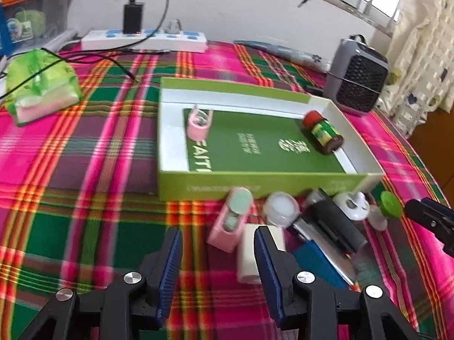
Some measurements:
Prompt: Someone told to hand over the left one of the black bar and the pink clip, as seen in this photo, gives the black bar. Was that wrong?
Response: yes

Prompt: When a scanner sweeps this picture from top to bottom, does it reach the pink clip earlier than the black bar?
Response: yes

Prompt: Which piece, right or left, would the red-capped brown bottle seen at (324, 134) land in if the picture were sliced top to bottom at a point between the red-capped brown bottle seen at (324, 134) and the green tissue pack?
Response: right

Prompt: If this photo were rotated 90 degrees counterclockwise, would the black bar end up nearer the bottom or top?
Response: top

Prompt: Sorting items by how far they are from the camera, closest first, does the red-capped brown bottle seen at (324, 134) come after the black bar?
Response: yes

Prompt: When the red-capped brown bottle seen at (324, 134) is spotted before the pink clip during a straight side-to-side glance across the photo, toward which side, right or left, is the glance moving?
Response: left

